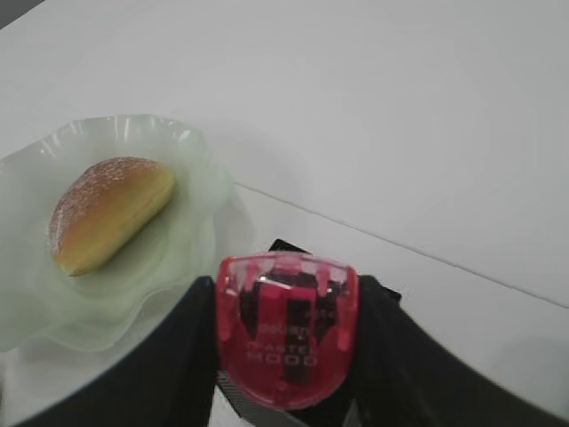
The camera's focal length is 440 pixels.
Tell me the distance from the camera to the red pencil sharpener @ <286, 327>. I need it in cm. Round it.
The camera sees the red pencil sharpener @ <286, 327> at a depth of 11cm.
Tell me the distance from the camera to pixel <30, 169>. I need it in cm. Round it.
The camera sees pixel <30, 169> at a depth of 39cm.
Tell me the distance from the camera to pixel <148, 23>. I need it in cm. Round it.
The camera sees pixel <148, 23> at a depth of 61cm.
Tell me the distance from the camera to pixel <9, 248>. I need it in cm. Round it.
The camera sees pixel <9, 248> at a depth of 37cm.
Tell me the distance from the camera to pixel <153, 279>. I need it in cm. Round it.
The camera sees pixel <153, 279> at a depth of 35cm.
